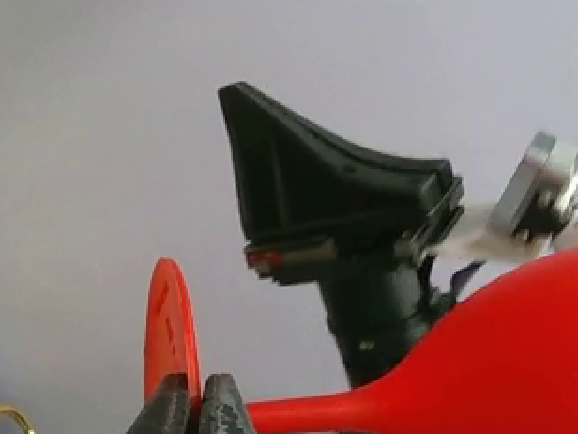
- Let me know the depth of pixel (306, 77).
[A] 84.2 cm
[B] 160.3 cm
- [A] 84.2 cm
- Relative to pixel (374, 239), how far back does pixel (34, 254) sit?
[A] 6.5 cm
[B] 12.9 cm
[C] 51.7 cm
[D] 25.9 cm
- [C] 51.7 cm
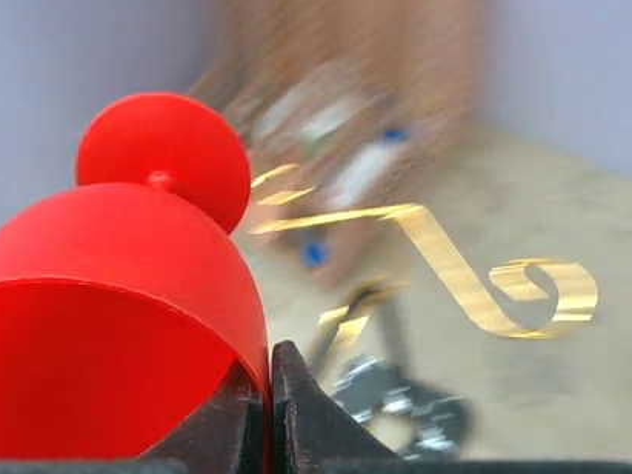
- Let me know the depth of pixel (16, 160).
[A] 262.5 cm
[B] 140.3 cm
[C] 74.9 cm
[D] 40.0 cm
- [C] 74.9 cm
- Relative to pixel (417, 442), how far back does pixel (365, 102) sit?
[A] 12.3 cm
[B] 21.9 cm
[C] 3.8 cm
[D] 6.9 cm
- [B] 21.9 cm
